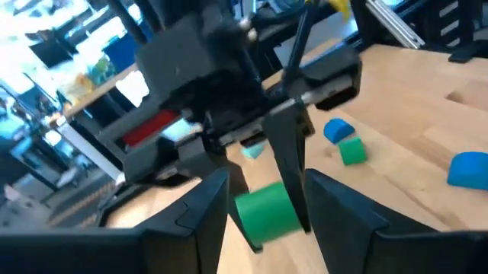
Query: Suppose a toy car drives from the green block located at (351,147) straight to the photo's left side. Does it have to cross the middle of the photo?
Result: yes
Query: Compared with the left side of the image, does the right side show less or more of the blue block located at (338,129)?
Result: more
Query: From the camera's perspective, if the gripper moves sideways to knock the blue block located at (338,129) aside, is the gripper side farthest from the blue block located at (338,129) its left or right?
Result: left
